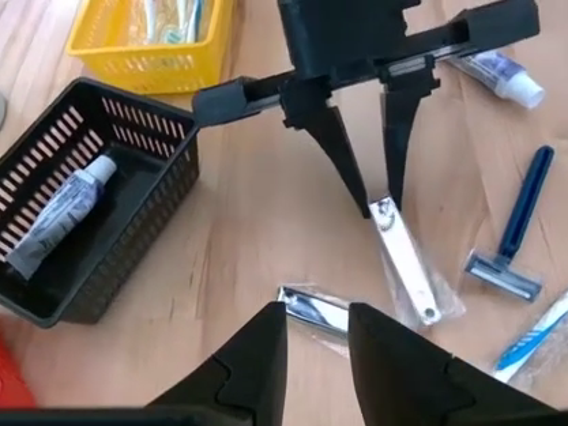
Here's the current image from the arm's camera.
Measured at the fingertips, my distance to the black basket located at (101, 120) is 0.28 m.
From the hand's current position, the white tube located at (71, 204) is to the left.
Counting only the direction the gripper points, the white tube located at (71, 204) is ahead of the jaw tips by 0.19 m.
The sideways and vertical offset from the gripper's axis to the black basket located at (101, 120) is 0.14 m to the left and 0.03 m up.
